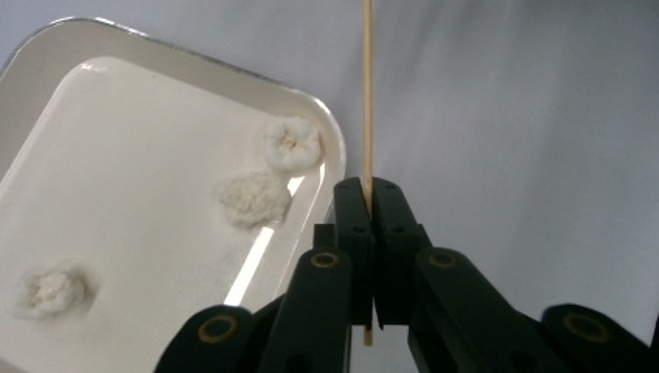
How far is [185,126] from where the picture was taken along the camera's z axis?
0.149 metres

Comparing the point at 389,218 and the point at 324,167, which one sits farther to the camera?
the point at 324,167

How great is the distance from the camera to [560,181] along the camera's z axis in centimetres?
13.8

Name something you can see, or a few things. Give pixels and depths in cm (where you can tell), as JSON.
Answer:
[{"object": "thin wooden skewer", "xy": [367, 94]}, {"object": "tray", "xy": [47, 70], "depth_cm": 15.0}]

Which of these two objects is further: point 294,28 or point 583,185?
point 294,28

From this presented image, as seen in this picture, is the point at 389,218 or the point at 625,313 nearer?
the point at 389,218

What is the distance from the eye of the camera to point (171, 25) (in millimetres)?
163

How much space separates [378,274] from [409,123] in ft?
0.278

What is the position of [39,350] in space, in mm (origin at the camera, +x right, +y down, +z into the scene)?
(-117, 66, 135)

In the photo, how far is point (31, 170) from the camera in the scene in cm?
14.9

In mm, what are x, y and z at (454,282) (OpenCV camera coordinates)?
(23, 18, 63)

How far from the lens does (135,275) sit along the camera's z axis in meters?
0.138

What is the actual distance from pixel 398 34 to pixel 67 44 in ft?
0.489

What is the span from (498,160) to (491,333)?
10.6 cm

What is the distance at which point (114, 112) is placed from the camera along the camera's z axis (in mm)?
152

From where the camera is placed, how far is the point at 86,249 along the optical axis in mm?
141

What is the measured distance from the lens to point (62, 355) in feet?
0.440

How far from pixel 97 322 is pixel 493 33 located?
8.28 inches
